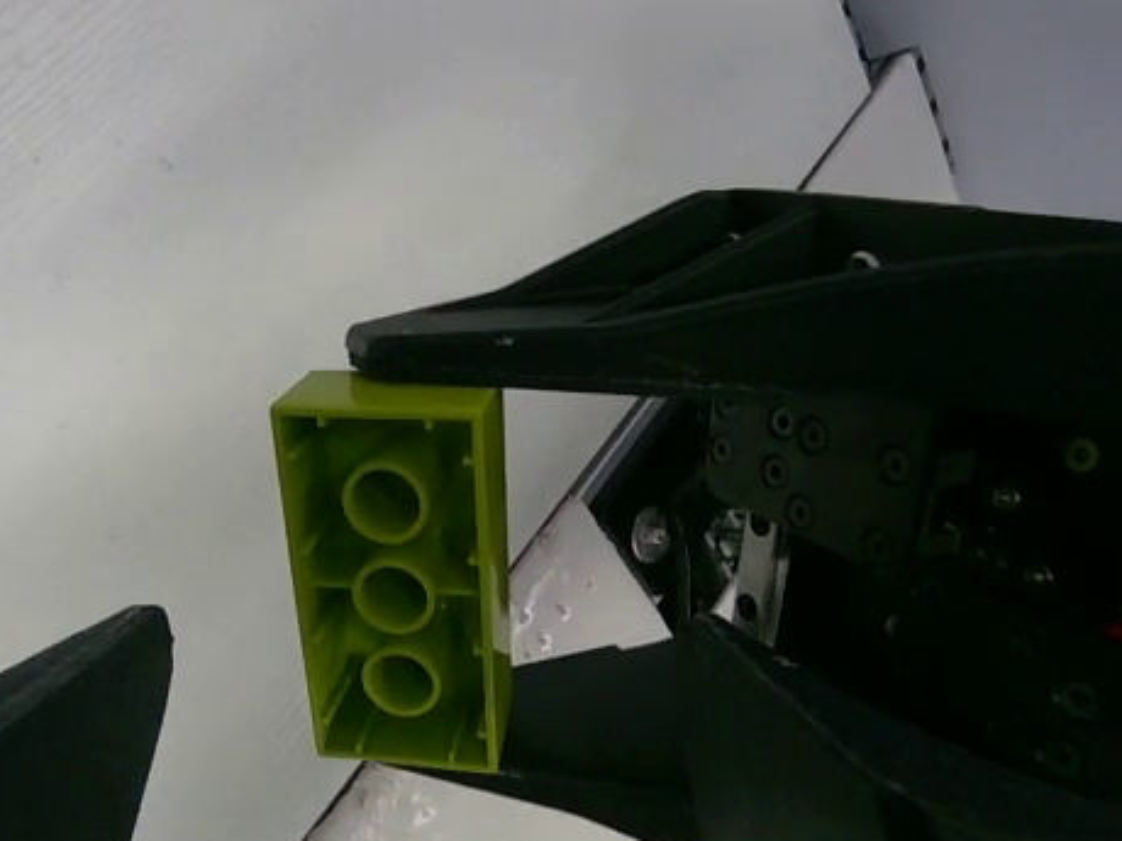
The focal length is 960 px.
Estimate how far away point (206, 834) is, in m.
0.355
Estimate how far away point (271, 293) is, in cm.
34.8
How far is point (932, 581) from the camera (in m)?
0.154
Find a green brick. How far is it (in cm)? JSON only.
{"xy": [389, 469], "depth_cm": 13.9}
